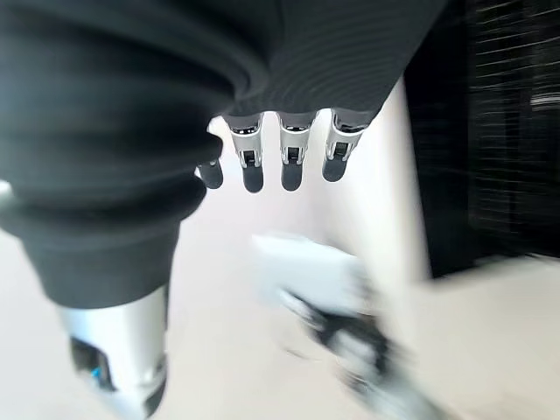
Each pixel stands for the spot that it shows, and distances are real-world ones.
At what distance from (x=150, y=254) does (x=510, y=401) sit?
1.224 meters

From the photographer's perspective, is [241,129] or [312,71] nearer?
[312,71]

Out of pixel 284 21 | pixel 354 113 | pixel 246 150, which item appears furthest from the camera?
pixel 246 150

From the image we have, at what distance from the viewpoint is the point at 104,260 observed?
2.39 inches

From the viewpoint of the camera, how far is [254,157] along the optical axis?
0.563 ft

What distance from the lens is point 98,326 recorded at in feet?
0.232

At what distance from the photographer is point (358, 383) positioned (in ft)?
1.168

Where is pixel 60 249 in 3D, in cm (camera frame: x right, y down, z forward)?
(-4.2, 0.5, 5.6)

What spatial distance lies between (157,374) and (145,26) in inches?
4.08

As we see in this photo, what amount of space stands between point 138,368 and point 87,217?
0.180ft

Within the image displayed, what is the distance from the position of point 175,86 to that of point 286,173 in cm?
14.6

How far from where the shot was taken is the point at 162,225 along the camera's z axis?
64 mm

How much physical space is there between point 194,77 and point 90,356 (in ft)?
0.258

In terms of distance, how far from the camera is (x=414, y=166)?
49.1 cm

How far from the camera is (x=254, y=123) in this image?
136mm

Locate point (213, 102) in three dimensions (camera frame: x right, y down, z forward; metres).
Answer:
(-0.012, -0.028, 0.065)

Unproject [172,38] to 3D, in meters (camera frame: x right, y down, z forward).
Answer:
(-0.016, -0.032, 0.048)

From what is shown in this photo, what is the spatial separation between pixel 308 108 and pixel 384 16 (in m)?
0.039

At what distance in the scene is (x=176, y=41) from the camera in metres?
0.049

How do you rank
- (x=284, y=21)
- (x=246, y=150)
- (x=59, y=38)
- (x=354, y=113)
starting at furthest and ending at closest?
1. (x=246, y=150)
2. (x=354, y=113)
3. (x=284, y=21)
4. (x=59, y=38)

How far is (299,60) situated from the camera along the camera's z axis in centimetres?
7.2

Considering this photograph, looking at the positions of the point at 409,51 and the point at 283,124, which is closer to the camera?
the point at 409,51
